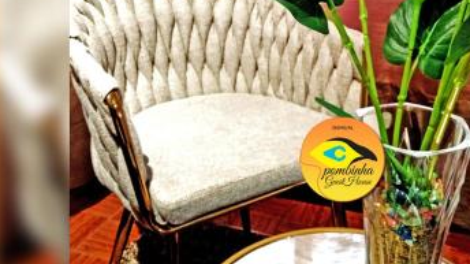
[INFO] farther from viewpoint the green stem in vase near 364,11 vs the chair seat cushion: The chair seat cushion.
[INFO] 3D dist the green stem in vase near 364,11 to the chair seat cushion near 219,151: 0.68 metres.
